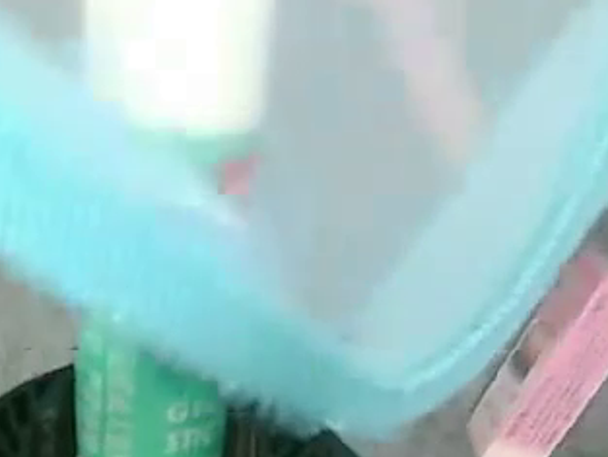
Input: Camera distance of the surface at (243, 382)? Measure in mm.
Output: About 111 millimetres from the camera.
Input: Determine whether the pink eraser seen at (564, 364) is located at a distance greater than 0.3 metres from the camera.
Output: no
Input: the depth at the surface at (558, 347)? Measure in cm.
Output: It's roughly 22.1 centimetres from the lens.
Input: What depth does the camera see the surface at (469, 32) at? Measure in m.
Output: Depth: 0.196 metres.
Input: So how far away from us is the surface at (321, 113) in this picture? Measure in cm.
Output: Roughly 20.0 centimetres from the viewpoint.
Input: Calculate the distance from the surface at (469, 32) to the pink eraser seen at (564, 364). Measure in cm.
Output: Roughly 8.5 centimetres in a straight line.
